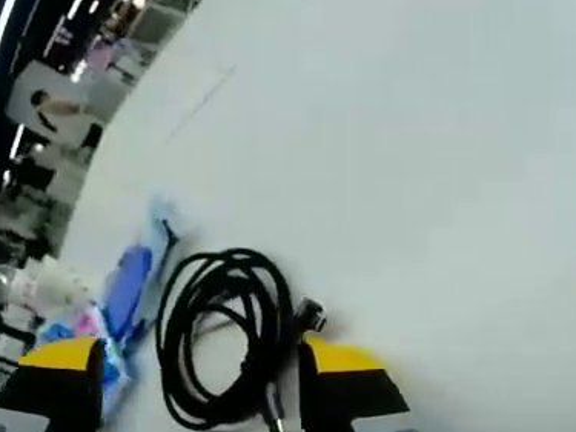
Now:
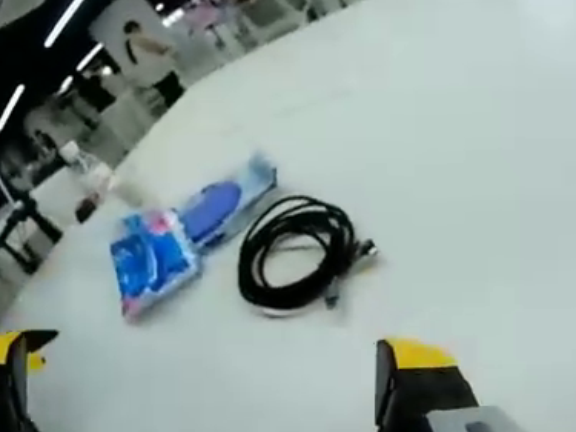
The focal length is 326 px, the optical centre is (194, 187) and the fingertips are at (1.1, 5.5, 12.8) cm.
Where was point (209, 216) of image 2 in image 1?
[126, 299]
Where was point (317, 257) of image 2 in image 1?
[242, 340]
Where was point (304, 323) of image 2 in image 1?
out of view
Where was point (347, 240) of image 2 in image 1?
[276, 299]
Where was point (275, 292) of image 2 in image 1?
[215, 401]
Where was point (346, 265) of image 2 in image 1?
[283, 355]
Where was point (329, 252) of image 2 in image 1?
[249, 331]
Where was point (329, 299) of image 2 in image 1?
[270, 422]
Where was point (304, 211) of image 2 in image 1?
[214, 271]
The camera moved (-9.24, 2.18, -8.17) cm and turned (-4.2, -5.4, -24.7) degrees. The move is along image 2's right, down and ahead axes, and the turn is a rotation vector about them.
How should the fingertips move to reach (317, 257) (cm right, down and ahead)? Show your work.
In image 1: (242, 340)
Lens distortion: too large to triangulate
Estimated depth: about 25.2 cm
Right of the camera: about 10.2 cm
Down from the camera: about 5.8 cm
Offset = (right, down, depth) - fingertips = (10.2, 5.8, 25.2) - (1.1, 5.5, 12.8) = (9.1, 0.3, 12.4) cm
If I closed now, would that point be between the fingertips? no
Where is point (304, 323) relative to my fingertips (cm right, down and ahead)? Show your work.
In image 1: out of view, so can't triangulate
Estimated depth: about 21.1 cm
Right of the camera: about 8.0 cm
Down from the camera: about 9.8 cm
Offset = (right, down, depth) - fingertips = (8.0, 9.8, 21.1) - (1.1, 5.5, 12.8) = (6.9, 4.3, 8.3) cm
If I closed now, would that point be between the fingertips? no
